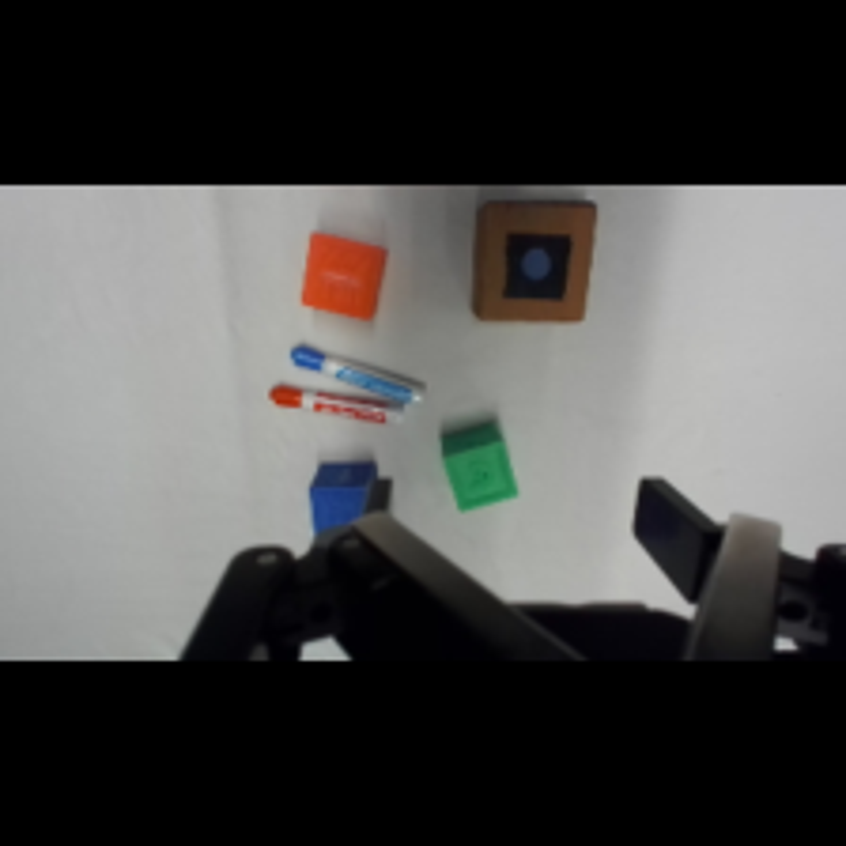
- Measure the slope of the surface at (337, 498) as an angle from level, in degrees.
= 6
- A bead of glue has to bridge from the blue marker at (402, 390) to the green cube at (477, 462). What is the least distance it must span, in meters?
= 0.041
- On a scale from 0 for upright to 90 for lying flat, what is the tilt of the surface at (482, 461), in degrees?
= 86
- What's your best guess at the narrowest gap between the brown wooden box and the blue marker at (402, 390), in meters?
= 0.083
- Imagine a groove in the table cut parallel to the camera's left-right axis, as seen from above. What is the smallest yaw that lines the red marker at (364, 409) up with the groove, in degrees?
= 9
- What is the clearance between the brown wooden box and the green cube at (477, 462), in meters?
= 0.100
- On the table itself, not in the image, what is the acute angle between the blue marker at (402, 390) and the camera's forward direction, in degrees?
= 68
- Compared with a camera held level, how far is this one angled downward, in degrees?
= 72
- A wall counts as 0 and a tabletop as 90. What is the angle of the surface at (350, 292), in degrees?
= 89
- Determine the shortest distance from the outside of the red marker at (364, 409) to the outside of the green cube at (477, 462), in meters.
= 0.043
